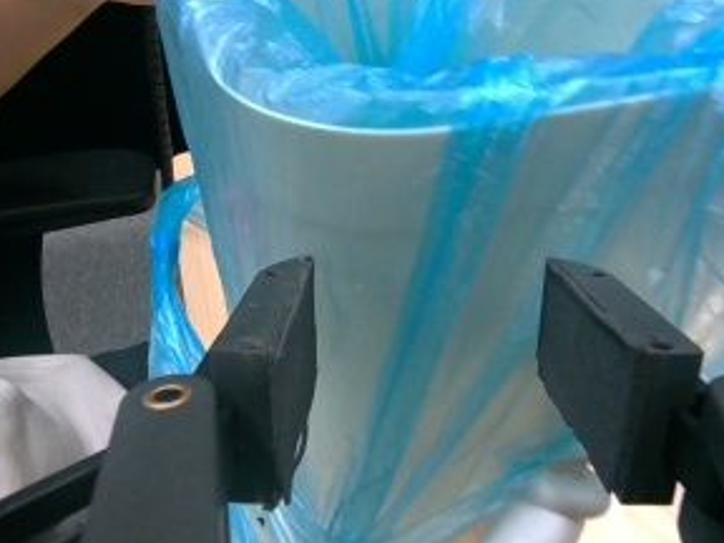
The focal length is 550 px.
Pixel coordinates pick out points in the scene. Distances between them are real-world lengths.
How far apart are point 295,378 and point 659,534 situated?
0.334m

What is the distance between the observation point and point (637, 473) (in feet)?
0.255

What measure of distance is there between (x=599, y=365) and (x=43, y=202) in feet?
1.580

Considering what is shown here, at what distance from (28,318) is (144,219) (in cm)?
98.9

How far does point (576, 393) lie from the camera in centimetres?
9.2

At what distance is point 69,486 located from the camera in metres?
0.070

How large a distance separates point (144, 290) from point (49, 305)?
0.699 feet

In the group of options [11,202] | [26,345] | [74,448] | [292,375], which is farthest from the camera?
[26,345]

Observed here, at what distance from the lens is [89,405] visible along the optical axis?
1.402 feet

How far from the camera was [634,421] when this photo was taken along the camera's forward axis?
0.249 ft

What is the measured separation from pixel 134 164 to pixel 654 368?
0.502m

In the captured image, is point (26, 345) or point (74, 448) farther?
point (26, 345)

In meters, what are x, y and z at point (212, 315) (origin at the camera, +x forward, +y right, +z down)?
(0.457, -0.123, 0.036)

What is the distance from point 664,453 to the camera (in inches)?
3.00

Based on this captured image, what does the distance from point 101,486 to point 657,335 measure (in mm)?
73

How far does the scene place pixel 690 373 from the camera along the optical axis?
7.3cm

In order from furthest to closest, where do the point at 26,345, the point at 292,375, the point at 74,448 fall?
the point at 26,345 > the point at 74,448 > the point at 292,375

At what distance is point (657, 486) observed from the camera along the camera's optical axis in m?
0.078

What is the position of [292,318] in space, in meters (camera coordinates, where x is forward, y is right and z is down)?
(0.087, -0.011, 0.007)

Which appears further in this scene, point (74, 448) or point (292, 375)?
point (74, 448)

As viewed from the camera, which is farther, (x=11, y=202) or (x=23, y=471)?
(x=11, y=202)

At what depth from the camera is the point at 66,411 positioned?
42.0cm

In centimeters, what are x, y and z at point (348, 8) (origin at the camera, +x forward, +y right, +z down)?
(25.4, -0.6, -12.4)
